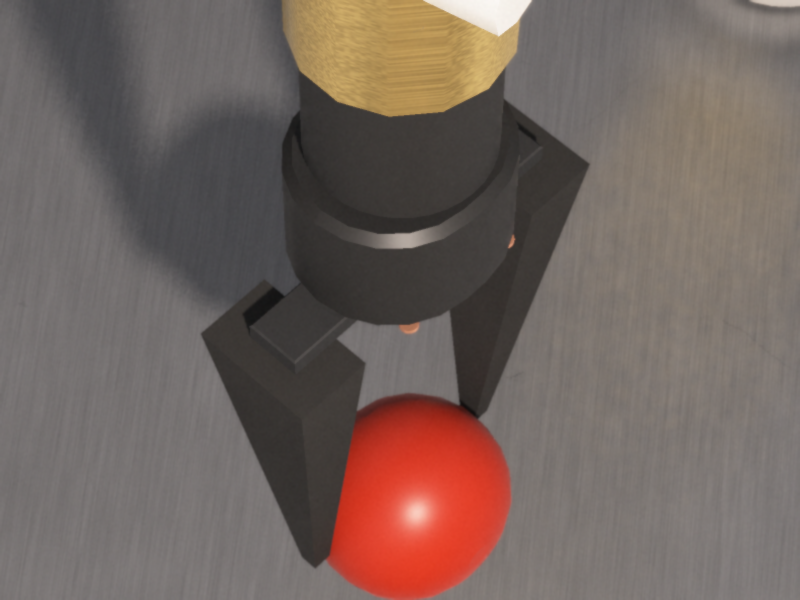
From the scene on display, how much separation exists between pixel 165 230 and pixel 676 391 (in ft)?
0.731

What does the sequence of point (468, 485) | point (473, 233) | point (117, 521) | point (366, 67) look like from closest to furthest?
point (366, 67)
point (473, 233)
point (468, 485)
point (117, 521)

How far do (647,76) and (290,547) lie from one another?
25.5cm

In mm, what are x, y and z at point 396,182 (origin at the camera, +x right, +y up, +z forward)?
(-1, 26, 597)

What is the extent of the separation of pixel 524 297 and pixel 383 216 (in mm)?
117

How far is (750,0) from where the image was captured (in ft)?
3.764

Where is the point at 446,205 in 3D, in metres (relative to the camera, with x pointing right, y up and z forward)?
(0.011, 0.022, 0.609)

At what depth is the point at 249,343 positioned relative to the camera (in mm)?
646

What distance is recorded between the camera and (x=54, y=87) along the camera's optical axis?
1.135 meters

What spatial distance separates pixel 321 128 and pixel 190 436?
508mm

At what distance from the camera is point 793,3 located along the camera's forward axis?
1.144 metres

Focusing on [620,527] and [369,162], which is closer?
[369,162]

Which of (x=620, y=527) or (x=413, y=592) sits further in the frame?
(x=620, y=527)

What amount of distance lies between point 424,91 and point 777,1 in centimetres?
60.4

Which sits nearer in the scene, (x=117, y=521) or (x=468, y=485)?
(x=468, y=485)

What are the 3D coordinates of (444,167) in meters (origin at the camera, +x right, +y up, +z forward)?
(0.010, 0.030, 0.596)

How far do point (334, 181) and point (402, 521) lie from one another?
0.157 m

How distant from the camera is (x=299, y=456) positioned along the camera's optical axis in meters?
0.664

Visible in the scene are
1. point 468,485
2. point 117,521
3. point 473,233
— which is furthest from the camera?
point 117,521

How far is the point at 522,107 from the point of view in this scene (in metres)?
1.135

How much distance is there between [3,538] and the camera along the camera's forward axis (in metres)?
1.074

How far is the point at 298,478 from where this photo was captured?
68.3 cm

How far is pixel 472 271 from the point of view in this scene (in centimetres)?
63.5
